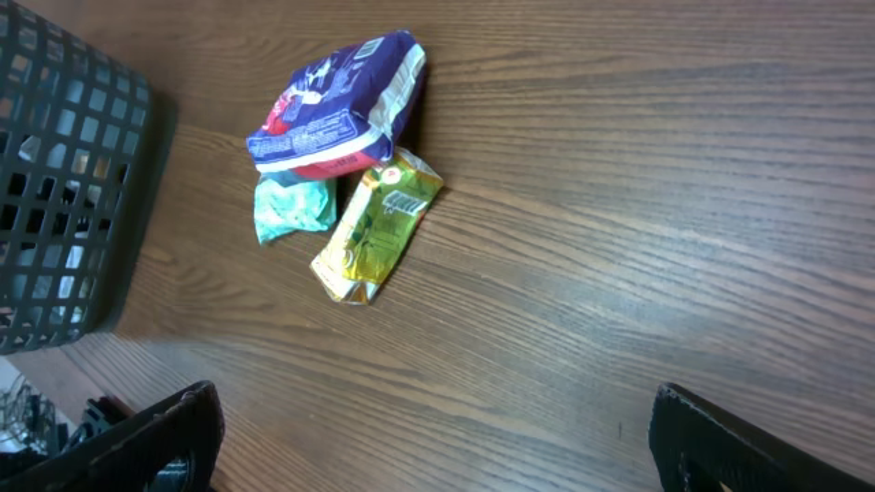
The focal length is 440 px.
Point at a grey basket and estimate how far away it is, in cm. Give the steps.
Pixel: (86, 120)
Opposite edges: (87, 45), (87, 332)
Apparent size = 332 - 45 = 287 px
True size ~ 33.9 cm
Distance from the camera = focal length * true size / apparent size = 440 * 33.9 / 287 = 52.0 cm
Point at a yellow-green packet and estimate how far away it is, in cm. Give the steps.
Pixel: (353, 264)
Opposite edges: (332, 298), (416, 158)
Apparent size = sqrt((416 - 332)**2 + (298 - 158)**2) = 163 px
True size ~ 13.4 cm
Distance from the camera = focal length * true size / apparent size = 440 * 13.4 / 163 = 36.2 cm
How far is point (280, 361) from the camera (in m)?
0.445
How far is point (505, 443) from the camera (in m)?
0.333
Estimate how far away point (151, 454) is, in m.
0.072
